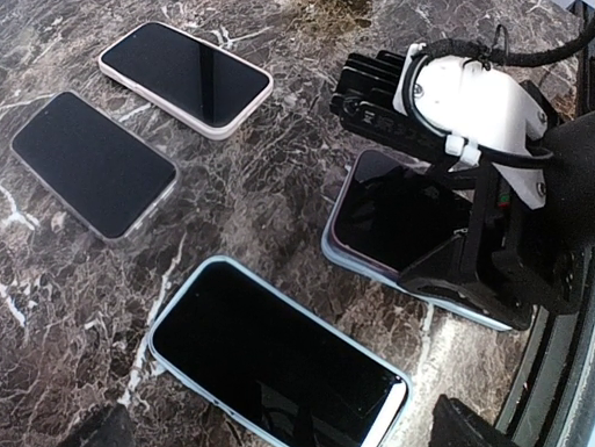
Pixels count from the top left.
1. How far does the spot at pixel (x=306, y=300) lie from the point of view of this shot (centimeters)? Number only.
24.5
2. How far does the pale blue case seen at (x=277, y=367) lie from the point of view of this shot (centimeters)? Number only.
21.5
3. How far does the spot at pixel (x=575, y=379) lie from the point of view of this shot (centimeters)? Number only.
23.1
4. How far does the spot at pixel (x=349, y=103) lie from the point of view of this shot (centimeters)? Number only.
14.6
